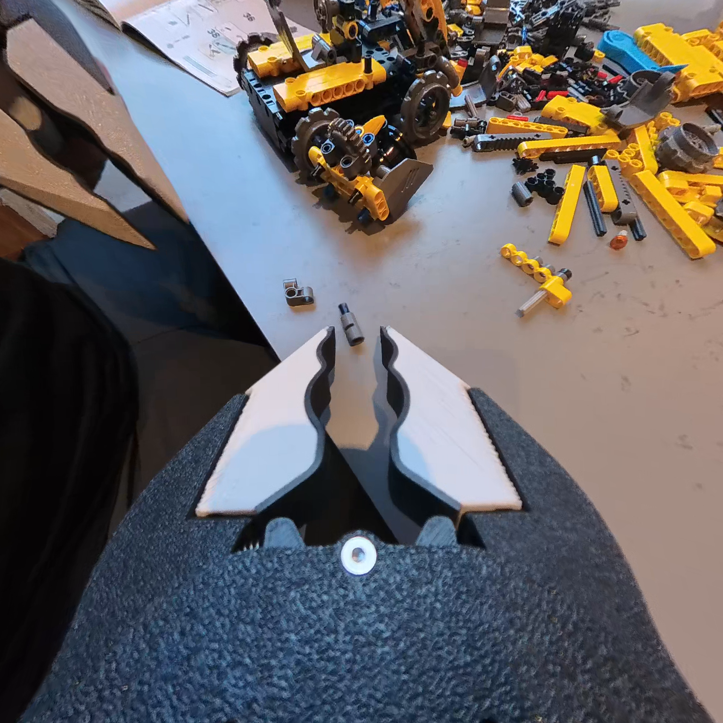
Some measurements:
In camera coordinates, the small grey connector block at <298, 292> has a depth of 16.9 cm.
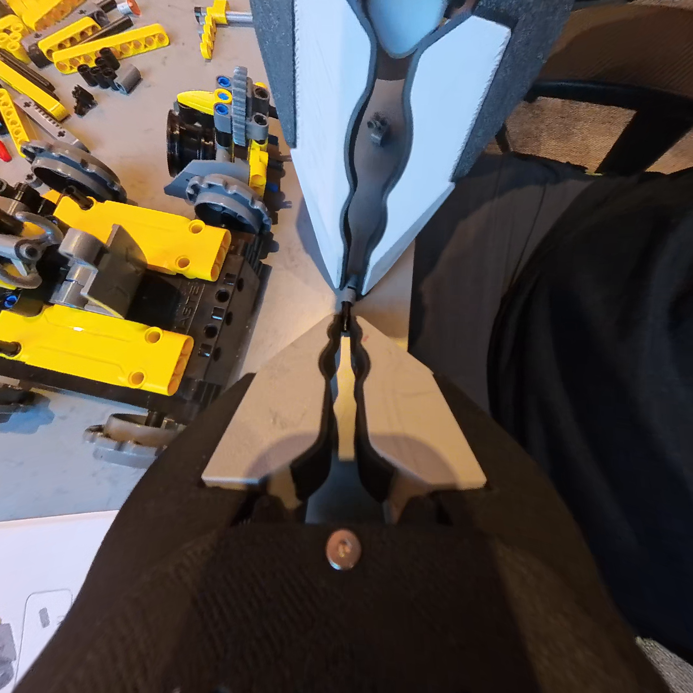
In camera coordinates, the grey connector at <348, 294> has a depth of 15.0 cm.
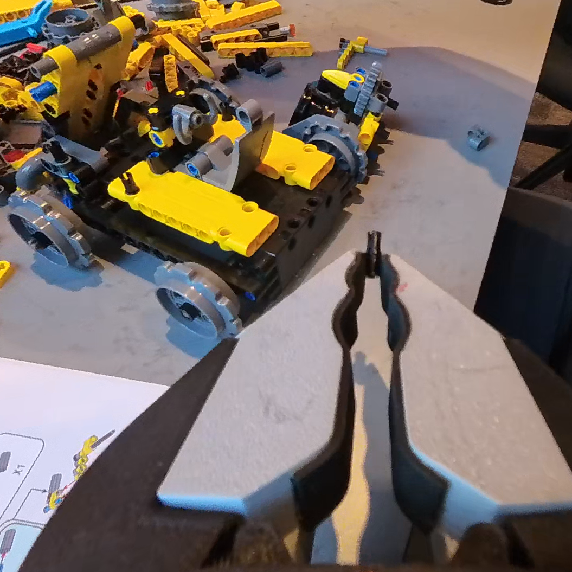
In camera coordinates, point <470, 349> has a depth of 8.6 cm.
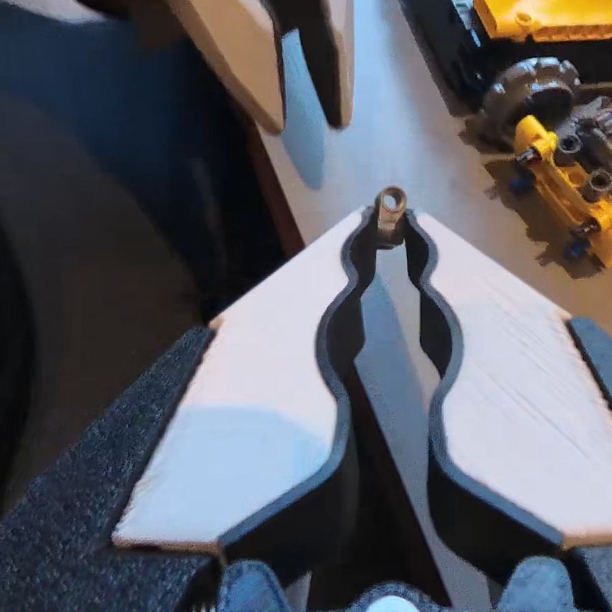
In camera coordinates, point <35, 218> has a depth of 29.2 cm.
